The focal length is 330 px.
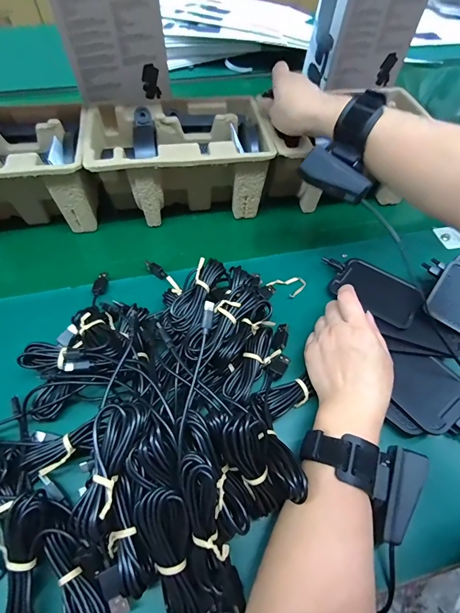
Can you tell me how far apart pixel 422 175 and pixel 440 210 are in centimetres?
3.6

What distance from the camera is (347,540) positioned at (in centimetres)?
22.5

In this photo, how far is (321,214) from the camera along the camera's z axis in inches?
19.34

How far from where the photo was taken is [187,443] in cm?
25.2

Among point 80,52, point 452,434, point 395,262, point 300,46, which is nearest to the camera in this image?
point 452,434

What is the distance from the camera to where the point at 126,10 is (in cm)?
47.9

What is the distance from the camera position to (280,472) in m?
0.243

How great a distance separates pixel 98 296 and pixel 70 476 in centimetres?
18.8

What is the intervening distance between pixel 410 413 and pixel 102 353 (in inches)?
11.59

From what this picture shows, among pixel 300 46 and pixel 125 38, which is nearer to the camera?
pixel 125 38

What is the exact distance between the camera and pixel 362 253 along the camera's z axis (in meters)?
0.442

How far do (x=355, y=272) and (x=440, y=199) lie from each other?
0.145m

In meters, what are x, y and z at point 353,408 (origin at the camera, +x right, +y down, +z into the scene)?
(0.101, 0.083, 0.273)

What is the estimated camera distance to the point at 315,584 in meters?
0.209

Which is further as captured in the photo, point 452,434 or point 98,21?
point 98,21

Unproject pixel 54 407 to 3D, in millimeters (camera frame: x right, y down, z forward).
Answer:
(-163, 93, 308)

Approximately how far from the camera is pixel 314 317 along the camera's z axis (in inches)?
15.13

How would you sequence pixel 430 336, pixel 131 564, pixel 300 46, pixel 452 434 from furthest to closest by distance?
pixel 300 46, pixel 430 336, pixel 452 434, pixel 131 564

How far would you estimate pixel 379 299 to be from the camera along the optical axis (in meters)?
0.399

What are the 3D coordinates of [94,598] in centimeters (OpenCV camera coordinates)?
(-9.9, 21.2, 24.2)

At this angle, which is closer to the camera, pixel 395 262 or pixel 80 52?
pixel 395 262

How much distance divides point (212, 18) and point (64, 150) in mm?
604

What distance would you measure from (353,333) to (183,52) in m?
0.722
